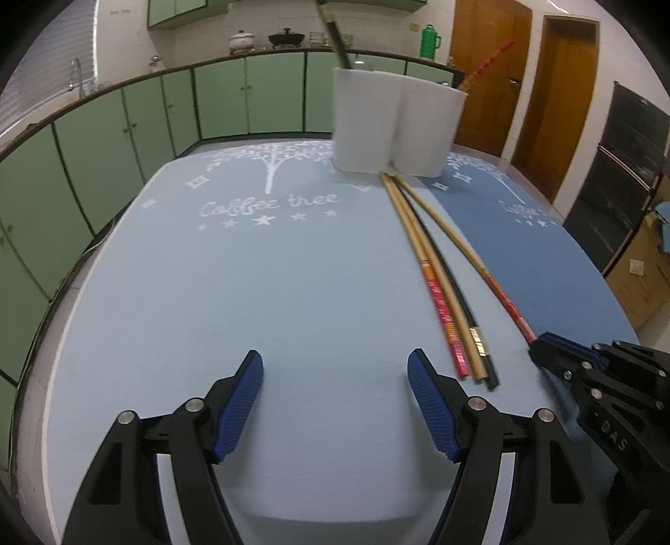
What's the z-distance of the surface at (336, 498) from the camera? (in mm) 85 mm.
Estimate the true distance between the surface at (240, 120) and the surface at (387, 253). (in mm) I'd say 2163 mm.
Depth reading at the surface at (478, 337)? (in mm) 140 mm from the camera.
